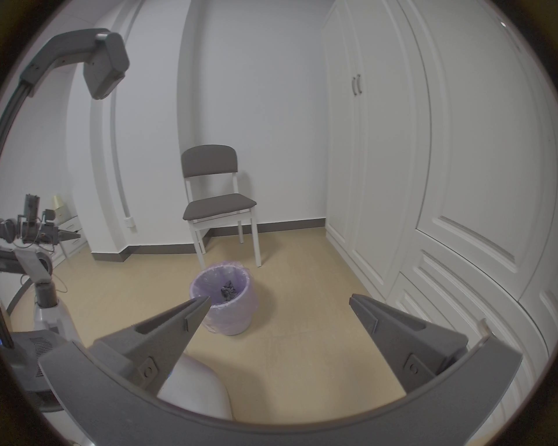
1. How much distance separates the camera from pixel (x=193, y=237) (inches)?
Maybe 27.6 in.
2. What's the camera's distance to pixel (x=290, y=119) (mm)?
Close to 1076 mm.
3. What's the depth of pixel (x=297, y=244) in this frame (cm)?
Somewhere near 120.2 cm.
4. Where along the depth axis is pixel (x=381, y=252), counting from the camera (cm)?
That's 58.6 cm.
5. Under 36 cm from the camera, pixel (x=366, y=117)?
no
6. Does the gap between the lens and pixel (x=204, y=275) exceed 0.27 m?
yes
